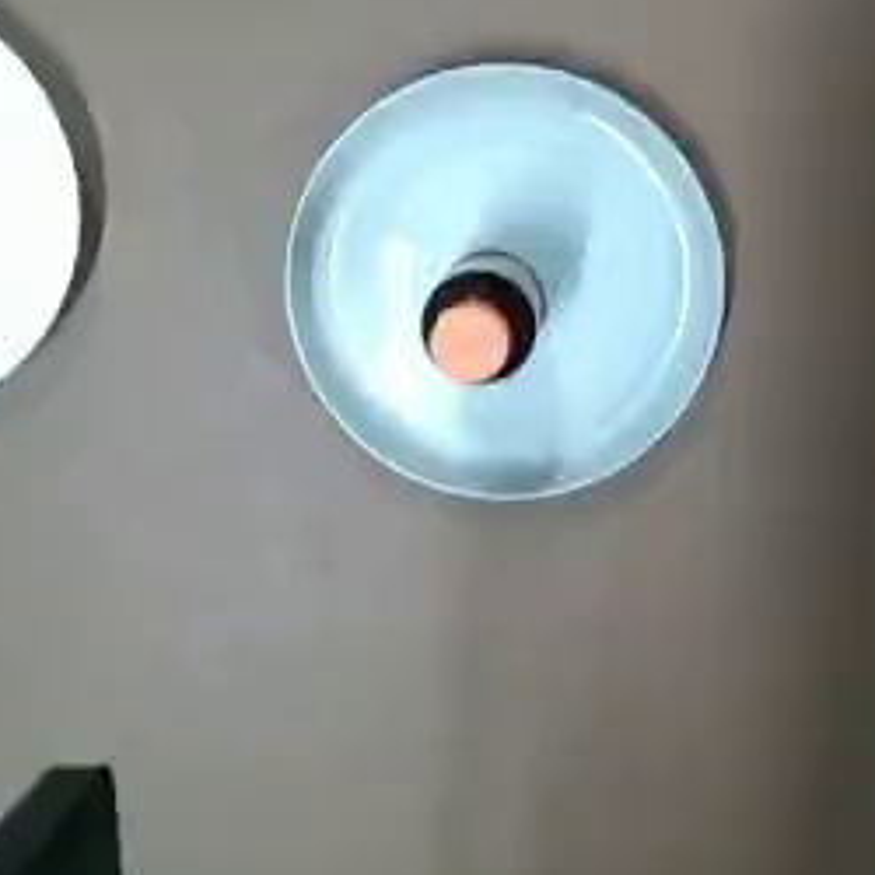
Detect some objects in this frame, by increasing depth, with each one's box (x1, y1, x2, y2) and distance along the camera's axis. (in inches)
- small bottle: [424, 252, 546, 388], 19.2 in
- white round plate: [287, 63, 724, 500], 22.6 in

